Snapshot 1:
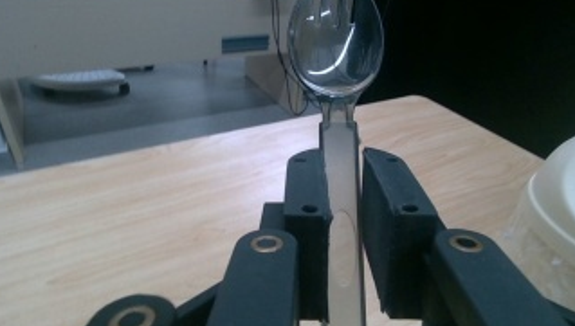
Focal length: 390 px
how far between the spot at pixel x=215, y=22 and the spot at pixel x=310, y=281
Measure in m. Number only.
1.53
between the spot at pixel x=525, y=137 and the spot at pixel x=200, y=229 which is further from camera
spot at pixel x=525, y=137
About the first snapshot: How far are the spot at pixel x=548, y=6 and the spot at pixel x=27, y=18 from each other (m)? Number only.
1.54
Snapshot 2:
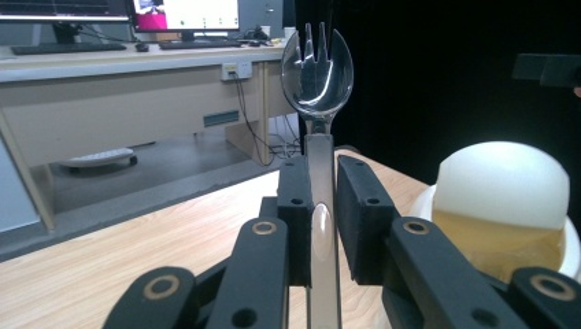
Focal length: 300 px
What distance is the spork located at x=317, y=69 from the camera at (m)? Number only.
0.11
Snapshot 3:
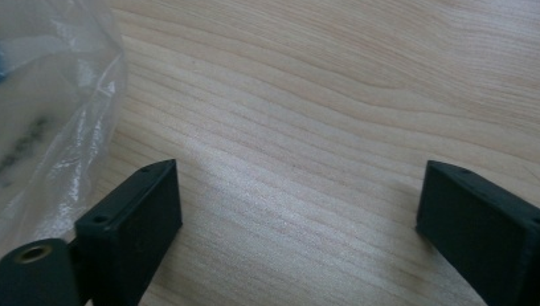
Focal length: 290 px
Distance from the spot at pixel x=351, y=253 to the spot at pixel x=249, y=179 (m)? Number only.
0.05
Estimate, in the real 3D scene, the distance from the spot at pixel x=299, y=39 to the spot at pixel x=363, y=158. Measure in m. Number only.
0.06
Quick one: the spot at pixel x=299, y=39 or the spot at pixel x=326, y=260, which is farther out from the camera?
spot at pixel x=299, y=39
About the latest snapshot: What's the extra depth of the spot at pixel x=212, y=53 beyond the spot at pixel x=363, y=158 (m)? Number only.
0.02
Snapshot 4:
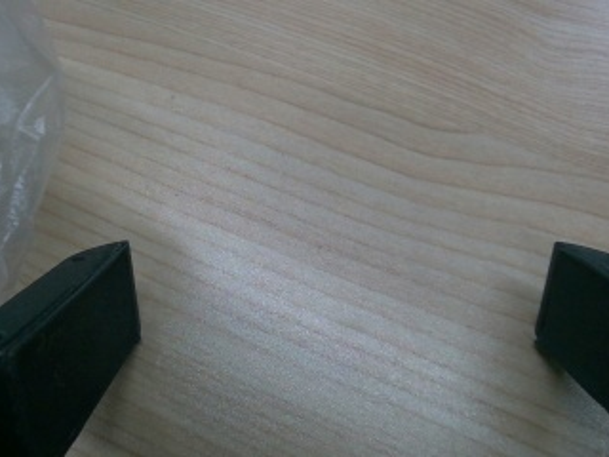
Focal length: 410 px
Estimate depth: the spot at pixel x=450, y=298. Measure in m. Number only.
0.10
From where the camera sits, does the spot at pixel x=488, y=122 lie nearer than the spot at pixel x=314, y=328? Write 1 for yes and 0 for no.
0
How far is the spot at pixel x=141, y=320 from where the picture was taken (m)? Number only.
0.10
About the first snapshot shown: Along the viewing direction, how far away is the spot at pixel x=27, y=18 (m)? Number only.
1.20
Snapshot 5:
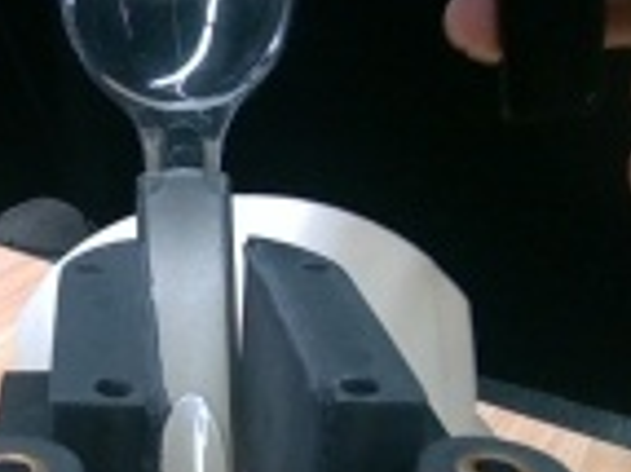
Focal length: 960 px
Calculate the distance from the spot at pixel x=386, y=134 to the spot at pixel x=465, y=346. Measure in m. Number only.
1.11
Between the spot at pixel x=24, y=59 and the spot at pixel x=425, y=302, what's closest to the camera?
spot at pixel x=425, y=302
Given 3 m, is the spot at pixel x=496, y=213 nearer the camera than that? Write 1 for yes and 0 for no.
1
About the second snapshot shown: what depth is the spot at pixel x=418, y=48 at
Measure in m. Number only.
1.20
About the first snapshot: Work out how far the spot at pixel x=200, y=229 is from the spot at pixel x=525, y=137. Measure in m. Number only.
1.20
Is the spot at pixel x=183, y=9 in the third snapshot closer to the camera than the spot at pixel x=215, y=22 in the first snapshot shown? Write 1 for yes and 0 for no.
1
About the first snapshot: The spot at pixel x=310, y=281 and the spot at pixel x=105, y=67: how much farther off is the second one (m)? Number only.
1.31
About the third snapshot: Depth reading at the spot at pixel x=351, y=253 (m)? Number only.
0.10
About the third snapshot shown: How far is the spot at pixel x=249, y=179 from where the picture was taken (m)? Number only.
0.11
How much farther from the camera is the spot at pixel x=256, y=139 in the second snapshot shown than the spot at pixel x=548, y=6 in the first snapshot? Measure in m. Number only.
0.76
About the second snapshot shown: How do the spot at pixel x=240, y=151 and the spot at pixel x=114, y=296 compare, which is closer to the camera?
spot at pixel x=114, y=296
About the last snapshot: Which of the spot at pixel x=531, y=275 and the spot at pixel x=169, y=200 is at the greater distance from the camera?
spot at pixel x=531, y=275
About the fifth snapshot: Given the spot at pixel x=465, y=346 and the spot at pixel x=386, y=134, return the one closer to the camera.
spot at pixel x=465, y=346
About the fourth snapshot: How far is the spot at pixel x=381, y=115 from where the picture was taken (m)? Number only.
0.12
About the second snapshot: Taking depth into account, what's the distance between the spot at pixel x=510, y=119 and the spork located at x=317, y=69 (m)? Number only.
1.19
